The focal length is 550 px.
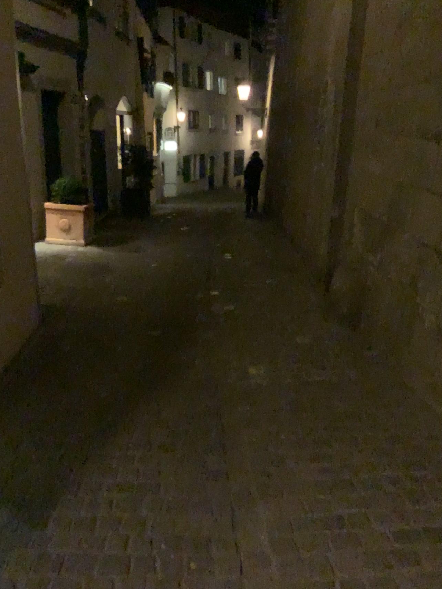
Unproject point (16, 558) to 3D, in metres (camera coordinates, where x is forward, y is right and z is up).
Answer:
(1.88, -0.70, -0.90)

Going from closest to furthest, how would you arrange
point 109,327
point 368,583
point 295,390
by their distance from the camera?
point 368,583 → point 295,390 → point 109,327

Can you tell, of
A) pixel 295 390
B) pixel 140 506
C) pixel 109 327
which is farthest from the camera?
pixel 109 327

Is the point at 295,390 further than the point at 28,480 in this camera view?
Yes

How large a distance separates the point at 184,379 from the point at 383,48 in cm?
278

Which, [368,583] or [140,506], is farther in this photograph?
[140,506]

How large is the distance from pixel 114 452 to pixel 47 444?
32cm

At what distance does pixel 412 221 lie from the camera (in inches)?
132

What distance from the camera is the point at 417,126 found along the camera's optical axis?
11.0ft

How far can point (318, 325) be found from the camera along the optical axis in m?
4.43

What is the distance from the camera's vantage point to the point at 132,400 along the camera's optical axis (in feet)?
10.1

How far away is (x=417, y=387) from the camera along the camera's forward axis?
3197 mm

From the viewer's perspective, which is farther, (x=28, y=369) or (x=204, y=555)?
(x=28, y=369)

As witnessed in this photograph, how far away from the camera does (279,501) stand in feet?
7.39

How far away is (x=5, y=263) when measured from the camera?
3.27 meters

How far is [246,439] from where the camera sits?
2727 mm

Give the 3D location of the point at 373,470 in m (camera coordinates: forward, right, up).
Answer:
(2.46, 0.68, -0.78)

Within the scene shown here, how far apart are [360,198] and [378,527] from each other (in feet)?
9.31

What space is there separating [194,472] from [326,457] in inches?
24.5

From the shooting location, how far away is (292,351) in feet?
12.8

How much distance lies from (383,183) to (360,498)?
2.40m

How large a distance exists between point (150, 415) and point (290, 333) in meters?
1.66

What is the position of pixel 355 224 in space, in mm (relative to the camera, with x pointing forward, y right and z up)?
(4368, 1057, 551)
